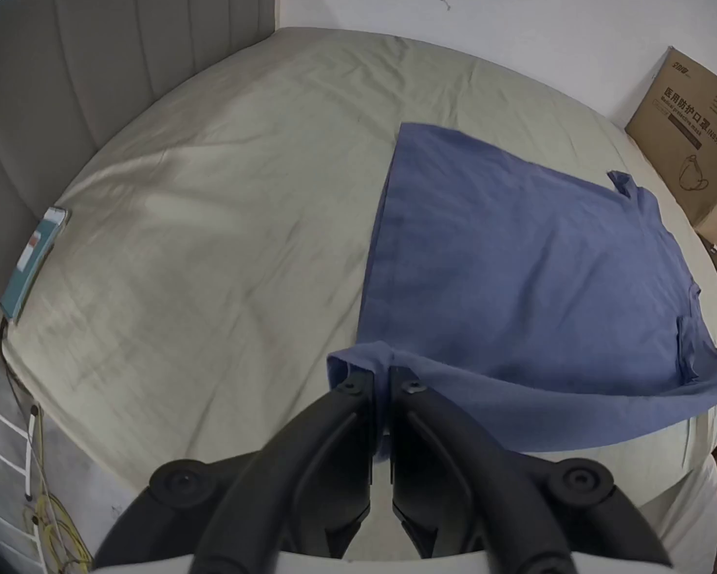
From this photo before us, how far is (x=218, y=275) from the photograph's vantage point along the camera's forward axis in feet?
0.717

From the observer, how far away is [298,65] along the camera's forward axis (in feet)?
1.486

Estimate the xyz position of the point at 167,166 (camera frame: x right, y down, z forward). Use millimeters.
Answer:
(-248, -145, 279)

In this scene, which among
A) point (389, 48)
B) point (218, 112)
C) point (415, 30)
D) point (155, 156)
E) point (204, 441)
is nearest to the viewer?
point (204, 441)

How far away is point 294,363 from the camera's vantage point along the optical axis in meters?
0.192

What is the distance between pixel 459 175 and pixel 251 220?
24.7 cm

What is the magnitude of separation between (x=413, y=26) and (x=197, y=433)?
1140 mm

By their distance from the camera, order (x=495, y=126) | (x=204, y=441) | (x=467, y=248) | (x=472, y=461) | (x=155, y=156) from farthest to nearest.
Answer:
(x=495, y=126) → (x=155, y=156) → (x=467, y=248) → (x=204, y=441) → (x=472, y=461)

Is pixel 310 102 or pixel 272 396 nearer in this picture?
pixel 272 396

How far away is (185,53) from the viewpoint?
38.1 cm

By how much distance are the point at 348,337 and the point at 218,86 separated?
1.743ft

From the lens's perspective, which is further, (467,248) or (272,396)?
(467,248)

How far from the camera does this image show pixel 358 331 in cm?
20.6

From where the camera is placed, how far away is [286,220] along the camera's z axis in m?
0.252

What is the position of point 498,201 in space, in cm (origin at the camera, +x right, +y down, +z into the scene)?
(16.8, -10.0, 29.4)

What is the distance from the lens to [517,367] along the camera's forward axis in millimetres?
201

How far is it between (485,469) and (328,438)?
0.041 m

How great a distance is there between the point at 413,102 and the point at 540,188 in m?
0.257

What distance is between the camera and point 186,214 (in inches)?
9.67

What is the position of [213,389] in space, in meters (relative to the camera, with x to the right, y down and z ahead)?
(-0.104, 0.075, 0.176)

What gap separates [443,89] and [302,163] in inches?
14.90

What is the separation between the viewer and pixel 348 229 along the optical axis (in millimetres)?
252

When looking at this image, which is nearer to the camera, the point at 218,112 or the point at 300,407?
the point at 300,407
